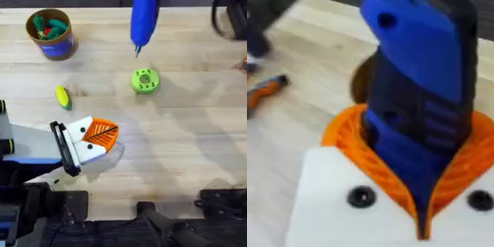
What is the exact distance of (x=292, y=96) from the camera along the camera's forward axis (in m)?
0.810

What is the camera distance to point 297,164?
693mm

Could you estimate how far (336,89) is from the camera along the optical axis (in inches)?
30.43

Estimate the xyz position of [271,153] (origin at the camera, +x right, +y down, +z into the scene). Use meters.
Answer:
(-0.178, 0.055, 0.732)

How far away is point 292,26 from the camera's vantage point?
0.970 metres

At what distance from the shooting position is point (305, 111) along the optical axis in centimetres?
76.8

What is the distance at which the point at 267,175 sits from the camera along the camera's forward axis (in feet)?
2.308

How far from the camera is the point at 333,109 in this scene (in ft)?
2.439

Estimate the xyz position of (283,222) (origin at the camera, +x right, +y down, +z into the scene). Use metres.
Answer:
(-0.134, 0.154, 0.633)

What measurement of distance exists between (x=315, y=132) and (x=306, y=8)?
42.4 cm

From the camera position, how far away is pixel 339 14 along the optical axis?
93.2cm

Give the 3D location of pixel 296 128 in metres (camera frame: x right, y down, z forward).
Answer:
(-0.137, 0.009, 0.748)

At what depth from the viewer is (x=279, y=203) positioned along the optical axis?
0.658 meters
